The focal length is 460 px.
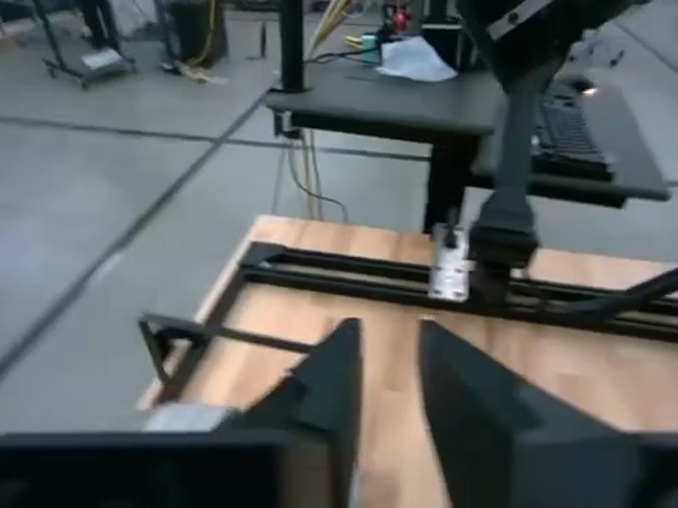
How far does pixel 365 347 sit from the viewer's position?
2.004 ft

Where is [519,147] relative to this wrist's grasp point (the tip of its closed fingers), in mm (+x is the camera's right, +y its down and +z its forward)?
(208, -150, 446)

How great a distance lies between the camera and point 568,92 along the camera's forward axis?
3.562 ft

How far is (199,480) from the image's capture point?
3.6 centimetres

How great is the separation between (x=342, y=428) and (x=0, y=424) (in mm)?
1810

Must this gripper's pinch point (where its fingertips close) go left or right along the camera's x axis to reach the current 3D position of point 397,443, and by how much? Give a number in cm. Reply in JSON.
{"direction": "right", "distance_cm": 5.3}

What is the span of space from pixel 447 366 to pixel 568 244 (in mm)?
2240

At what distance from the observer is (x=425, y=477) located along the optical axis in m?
0.472

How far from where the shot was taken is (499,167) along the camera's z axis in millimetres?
568

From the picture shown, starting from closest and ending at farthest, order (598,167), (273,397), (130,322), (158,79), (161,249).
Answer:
(273,397), (598,167), (130,322), (161,249), (158,79)

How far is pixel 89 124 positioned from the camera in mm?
3212

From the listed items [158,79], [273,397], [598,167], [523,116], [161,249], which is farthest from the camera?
[158,79]

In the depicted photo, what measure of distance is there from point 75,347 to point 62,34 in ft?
12.872

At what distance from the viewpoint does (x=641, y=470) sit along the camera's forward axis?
3.5cm

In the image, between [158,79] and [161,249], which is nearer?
[161,249]

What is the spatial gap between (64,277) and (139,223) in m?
0.443

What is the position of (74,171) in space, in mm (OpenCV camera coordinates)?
(-1561, -487, 2720)

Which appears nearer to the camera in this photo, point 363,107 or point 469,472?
point 469,472

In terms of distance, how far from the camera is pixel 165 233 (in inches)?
88.15

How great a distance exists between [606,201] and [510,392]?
89.9 centimetres

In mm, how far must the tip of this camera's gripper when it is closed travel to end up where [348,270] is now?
611

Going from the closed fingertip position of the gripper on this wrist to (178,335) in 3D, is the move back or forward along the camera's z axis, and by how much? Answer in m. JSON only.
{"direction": "forward", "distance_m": 0.481}

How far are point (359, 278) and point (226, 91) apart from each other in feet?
11.303

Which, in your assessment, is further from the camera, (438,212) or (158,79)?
(158,79)

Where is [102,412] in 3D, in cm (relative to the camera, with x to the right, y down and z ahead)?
(-75.8, 51.0, 147.0)

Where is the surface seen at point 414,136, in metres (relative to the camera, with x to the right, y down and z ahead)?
(0.143, -0.222, 0.861)

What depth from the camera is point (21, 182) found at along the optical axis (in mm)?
2618
